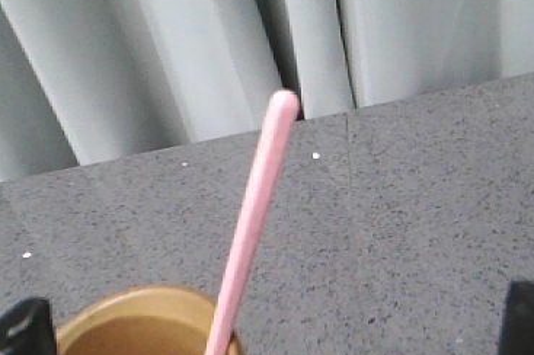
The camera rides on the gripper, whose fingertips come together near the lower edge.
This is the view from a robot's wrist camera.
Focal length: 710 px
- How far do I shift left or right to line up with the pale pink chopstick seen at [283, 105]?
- 0.1 centimetres to the left
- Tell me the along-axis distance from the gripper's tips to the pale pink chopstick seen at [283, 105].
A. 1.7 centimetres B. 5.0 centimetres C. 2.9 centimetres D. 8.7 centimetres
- D.
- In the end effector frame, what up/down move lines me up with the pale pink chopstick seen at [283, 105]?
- 1.4 centimetres up
